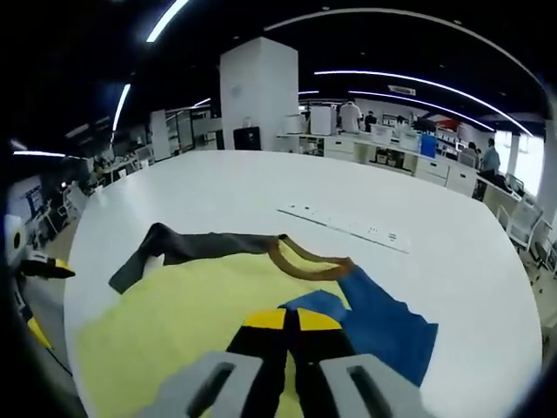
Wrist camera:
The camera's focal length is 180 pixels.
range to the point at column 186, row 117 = 456cm.
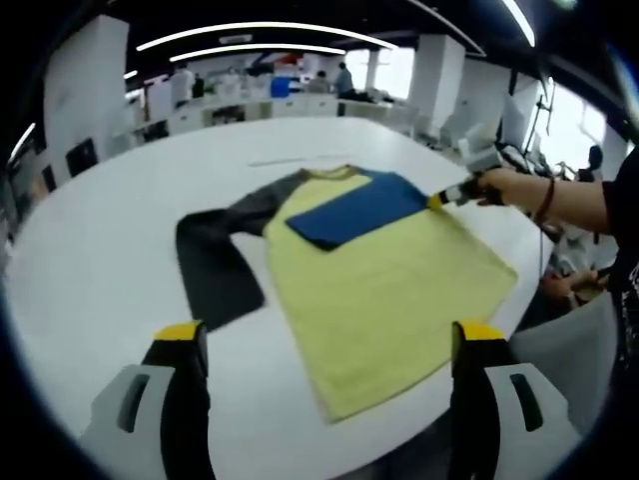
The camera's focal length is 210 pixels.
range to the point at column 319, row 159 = 53cm.
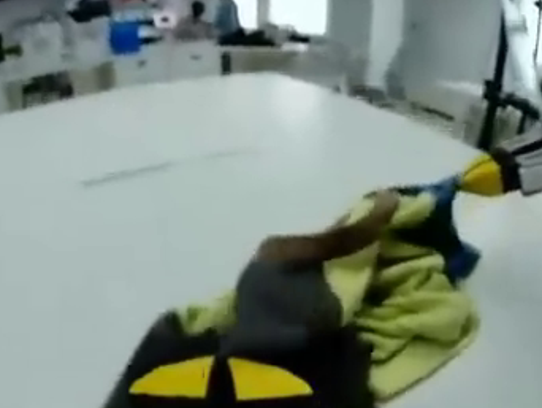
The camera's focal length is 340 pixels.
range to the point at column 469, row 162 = 57cm.
